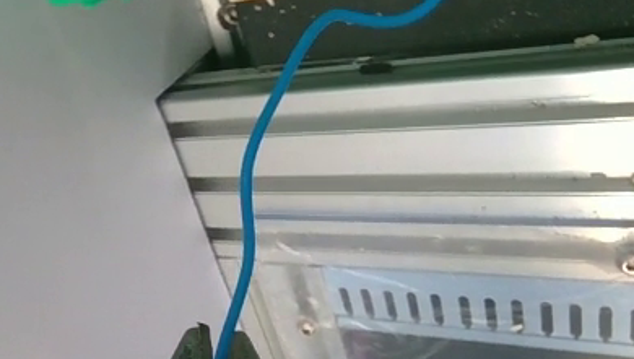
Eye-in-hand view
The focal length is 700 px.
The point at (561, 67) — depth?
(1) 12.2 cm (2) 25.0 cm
(2) 25.0 cm
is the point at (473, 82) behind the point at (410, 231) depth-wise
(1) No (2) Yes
(1) No
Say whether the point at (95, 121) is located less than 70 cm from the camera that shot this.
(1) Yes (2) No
(1) Yes
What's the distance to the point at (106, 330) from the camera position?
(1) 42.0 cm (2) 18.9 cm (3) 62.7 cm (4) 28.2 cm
(4) 28.2 cm
